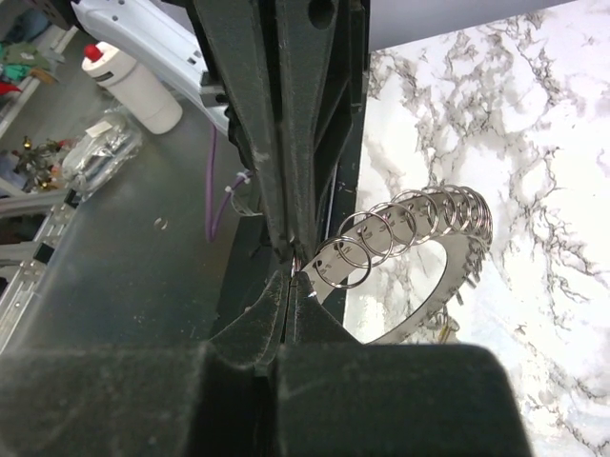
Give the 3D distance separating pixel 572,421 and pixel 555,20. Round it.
Just about 49 centimeters.
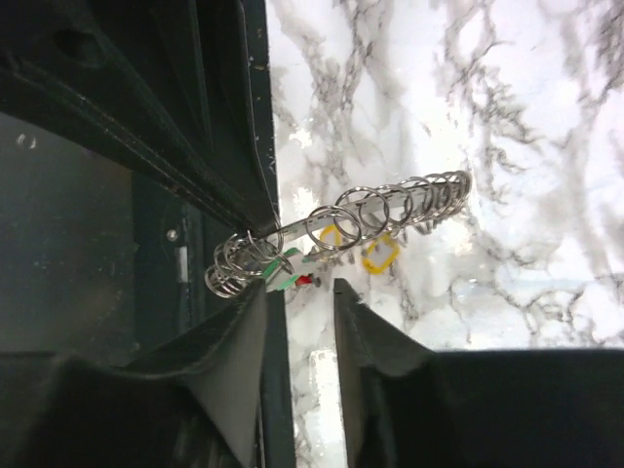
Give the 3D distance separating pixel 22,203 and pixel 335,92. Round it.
Just about 39 centimeters.
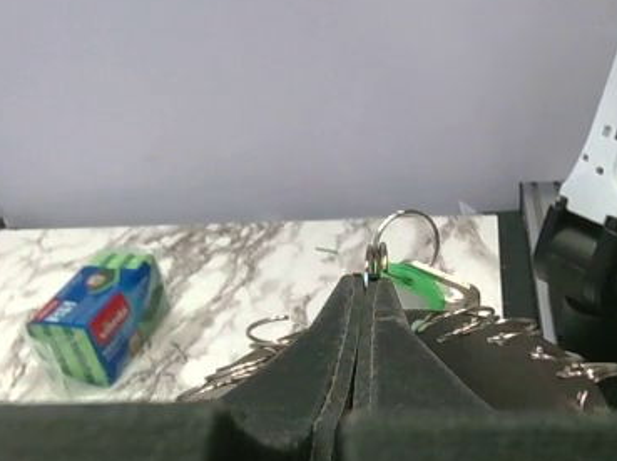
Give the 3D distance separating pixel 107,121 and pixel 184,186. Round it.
Just about 13 centimeters.
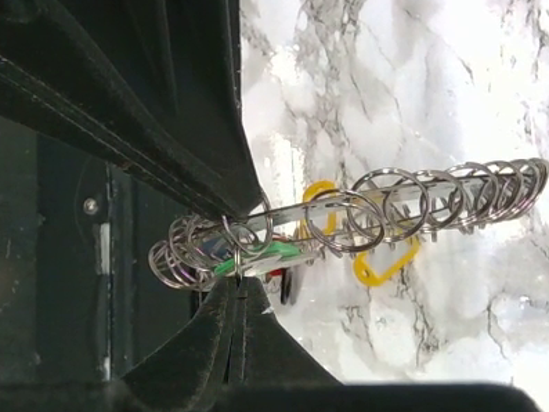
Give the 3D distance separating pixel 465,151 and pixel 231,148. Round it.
Just about 23 centimeters.
